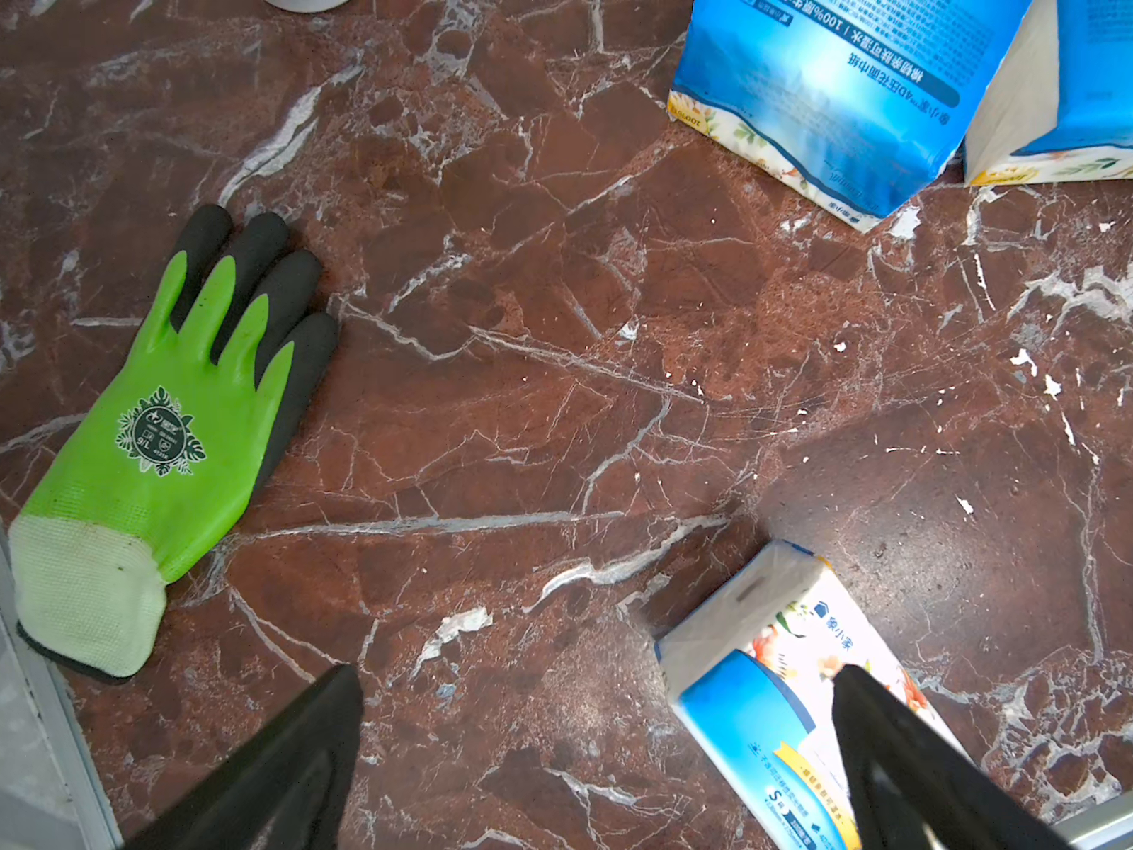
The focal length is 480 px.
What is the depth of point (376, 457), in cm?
27.3
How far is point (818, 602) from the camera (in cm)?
20.6
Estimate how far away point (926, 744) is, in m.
0.07
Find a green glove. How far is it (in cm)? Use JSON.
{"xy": [167, 434], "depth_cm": 25.4}
